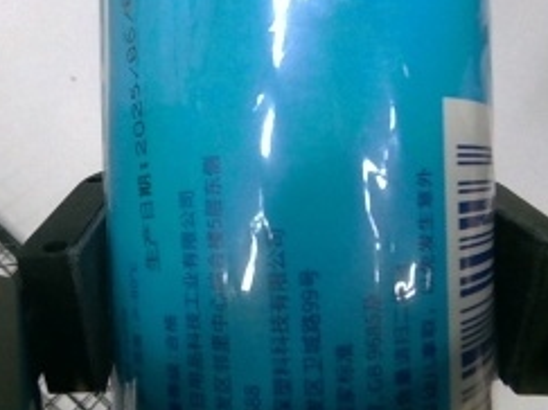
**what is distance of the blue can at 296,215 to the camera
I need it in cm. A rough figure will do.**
6 centimetres

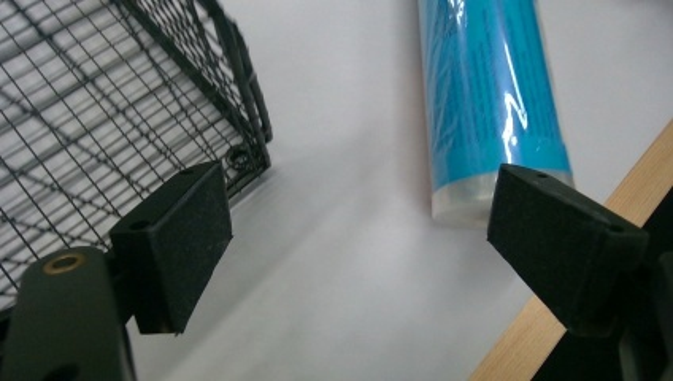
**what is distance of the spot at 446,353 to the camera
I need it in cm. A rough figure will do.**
17 centimetres

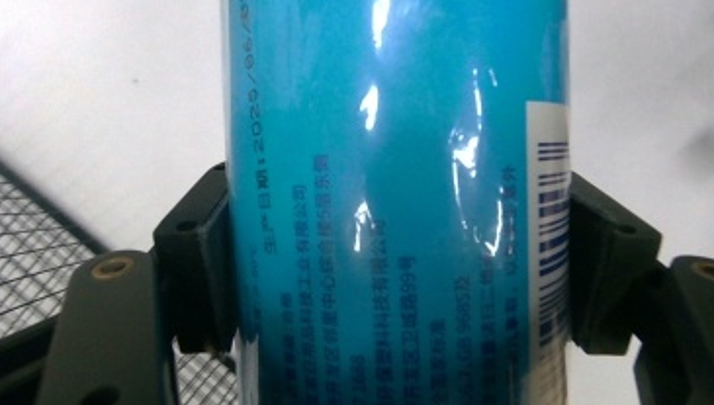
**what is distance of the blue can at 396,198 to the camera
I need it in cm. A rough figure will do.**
6 centimetres

